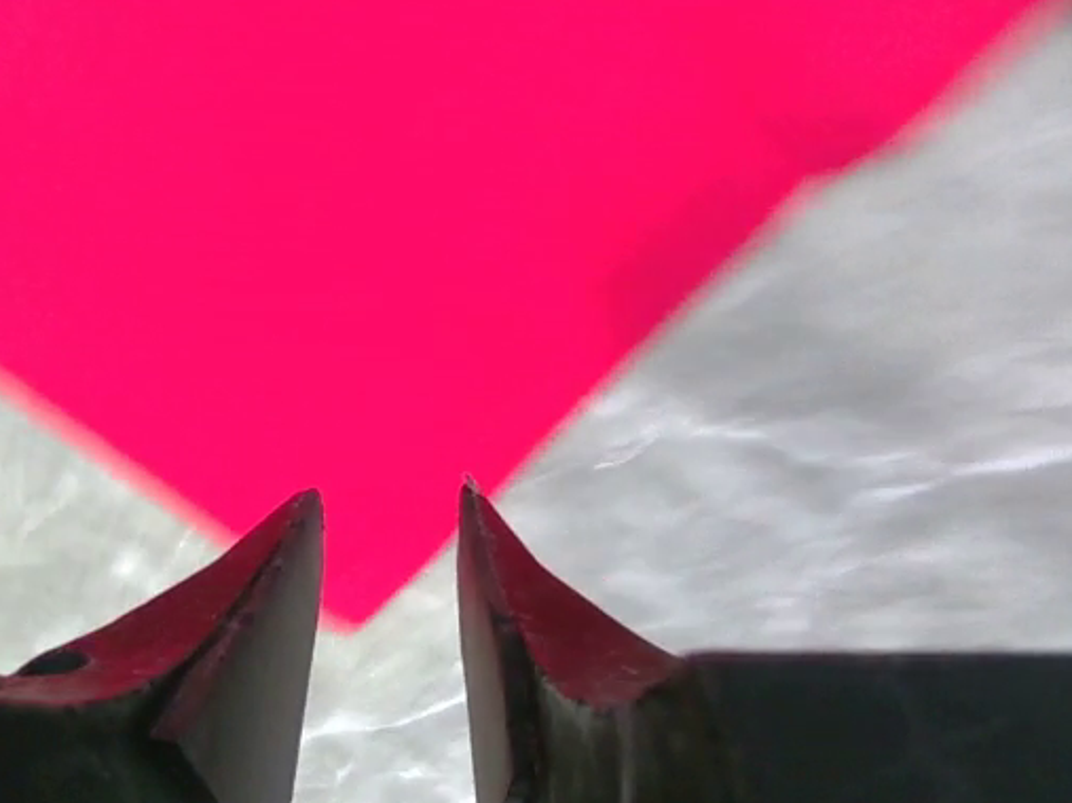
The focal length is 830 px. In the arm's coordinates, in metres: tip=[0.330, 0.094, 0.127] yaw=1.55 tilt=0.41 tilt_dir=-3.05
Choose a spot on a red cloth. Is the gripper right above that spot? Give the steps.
Red cloth: at (307, 195)
Spot straight below the gripper: (420, 298)
Error right in the picture ≈ -0.033 m
Error up in the picture ≈ 0.030 m
Picture right, in the arm's axes = (cos(yaw), sin(yaw)) = (cos(1.55), sin(1.55)) = (0.021, 1.000)
Picture up, in the arm's axes = (-sin(yaw), cos(yaw)) = (-1.000, 0.021)
Move = error right × picture right + error up × picture up = -0.033 × (0.021, 1.000) + 0.030 × (-1.000, 0.021) = (-0.031, -0.032) m
Target = tip + move = (0.330, 0.094) + (-0.031, -0.032) = (0.299, 0.062) m
Distance to move = √((-0.031)² + (-0.032)²) = 0.045 m
Lined up (within 0.02 m)? 0.045 ≥ 0.02, so no
